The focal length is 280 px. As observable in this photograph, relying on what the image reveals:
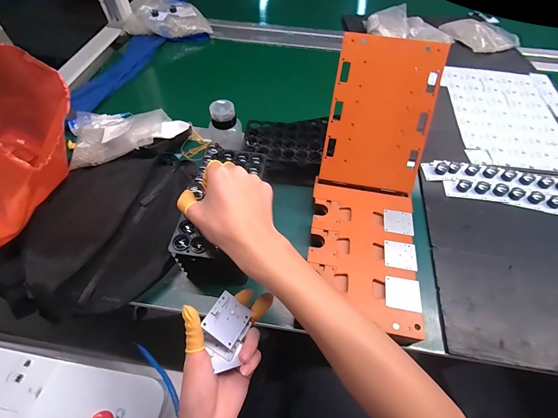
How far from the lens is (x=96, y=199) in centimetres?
45.8

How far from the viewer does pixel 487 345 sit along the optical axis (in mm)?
385

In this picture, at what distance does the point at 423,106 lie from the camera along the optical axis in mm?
443

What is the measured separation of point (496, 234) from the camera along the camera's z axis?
0.484 meters

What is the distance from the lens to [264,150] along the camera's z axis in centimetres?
50.2

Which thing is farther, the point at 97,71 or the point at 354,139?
the point at 97,71

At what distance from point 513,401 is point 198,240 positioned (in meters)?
1.017

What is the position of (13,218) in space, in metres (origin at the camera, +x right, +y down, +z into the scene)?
(-0.358, 0.012, 0.376)

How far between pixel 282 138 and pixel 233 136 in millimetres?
104

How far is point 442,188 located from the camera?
531mm

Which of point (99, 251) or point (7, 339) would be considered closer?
point (99, 251)

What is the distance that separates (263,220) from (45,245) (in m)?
0.342

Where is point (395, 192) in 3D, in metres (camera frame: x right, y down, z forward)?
(0.201, -0.028, 0.483)

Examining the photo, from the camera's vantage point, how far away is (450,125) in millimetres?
638

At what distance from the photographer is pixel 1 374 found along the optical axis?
37.2 centimetres

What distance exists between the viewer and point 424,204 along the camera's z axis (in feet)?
1.697

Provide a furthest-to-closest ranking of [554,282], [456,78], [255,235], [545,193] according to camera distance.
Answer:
[456,78] > [545,193] > [554,282] > [255,235]

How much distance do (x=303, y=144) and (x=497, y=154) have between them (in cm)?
42.1

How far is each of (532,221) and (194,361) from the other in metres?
0.590

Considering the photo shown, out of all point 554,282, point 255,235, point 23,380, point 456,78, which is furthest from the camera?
point 456,78

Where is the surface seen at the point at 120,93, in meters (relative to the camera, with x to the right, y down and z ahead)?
(-0.405, -0.296, 0.713)

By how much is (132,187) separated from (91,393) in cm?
31.3

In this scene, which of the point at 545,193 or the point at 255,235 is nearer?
the point at 255,235
